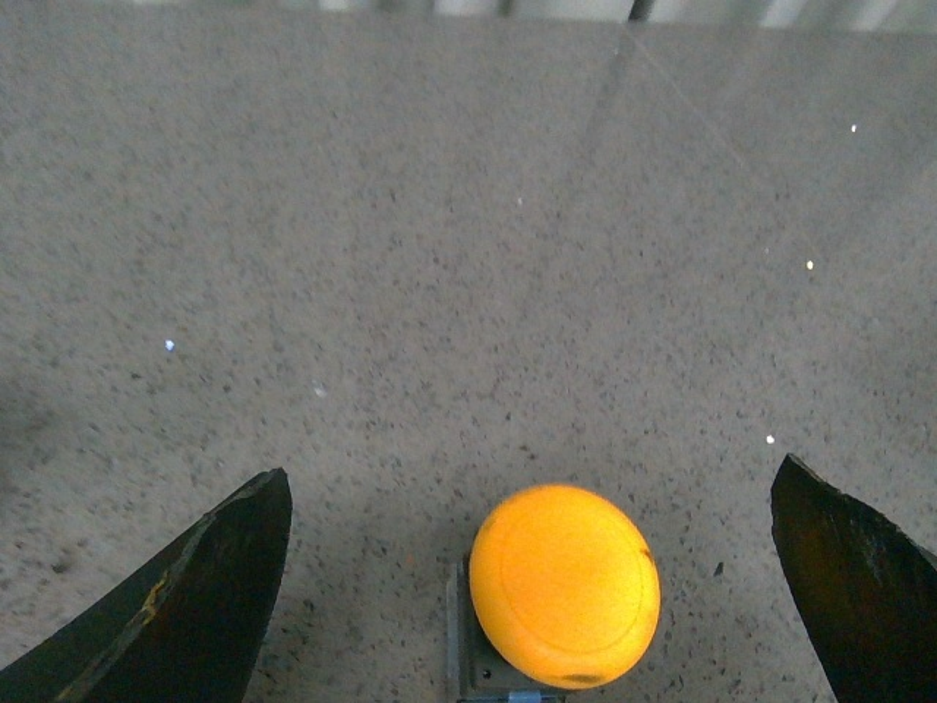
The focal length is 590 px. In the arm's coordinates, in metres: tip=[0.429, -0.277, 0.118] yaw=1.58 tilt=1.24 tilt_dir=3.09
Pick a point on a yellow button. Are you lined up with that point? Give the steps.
Yellow button: at (564, 585)
Spot straight below the gripper: (499, 519)
Offset right in the picture ≈ 0.011 m
Offset up in the picture ≈ -0.012 m
Picture right, in the arm's axes = (cos(yaw), sin(yaw)) = (cos(1.58), sin(1.58)) = (-0.009, 1.000)
Picture up, in the arm's axes = (-sin(yaw), cos(yaw)) = (-1.000, -0.009)
Move = offset right * picture right + offset up * picture up = 0.011 * (-0.009, 1.000) + (-0.012) * (-1.000, -0.009) = (0.012, 0.011) m
New position = tip + move = (0.429, -0.277) + (0.012, 0.011) = (0.441, -0.266) m
Distance to move = sqrt(0.012^2 + 0.011^2) = 0.016 m
Lined up (within 0.02 m)? 0.016 < 0.02, so yes
